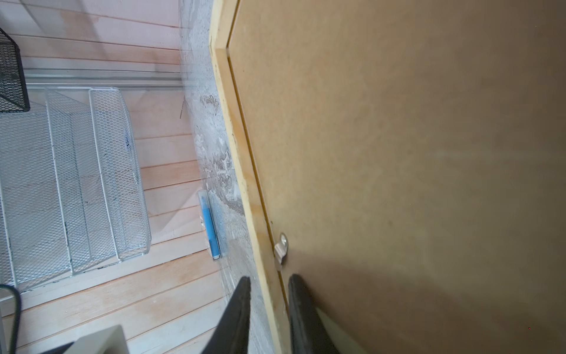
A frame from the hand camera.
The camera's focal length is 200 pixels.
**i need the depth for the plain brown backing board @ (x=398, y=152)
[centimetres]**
Approximately 4.2 centimetres.

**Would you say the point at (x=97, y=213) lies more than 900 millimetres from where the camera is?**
Nope

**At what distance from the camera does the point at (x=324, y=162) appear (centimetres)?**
It's roughly 6.3 centimetres from the lens.

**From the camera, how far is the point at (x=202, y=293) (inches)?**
Somewhere near 21.5 inches.

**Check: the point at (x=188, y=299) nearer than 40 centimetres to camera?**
Nope

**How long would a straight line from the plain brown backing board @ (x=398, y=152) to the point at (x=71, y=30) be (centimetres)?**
Roughly 57.5 centimetres in a straight line.

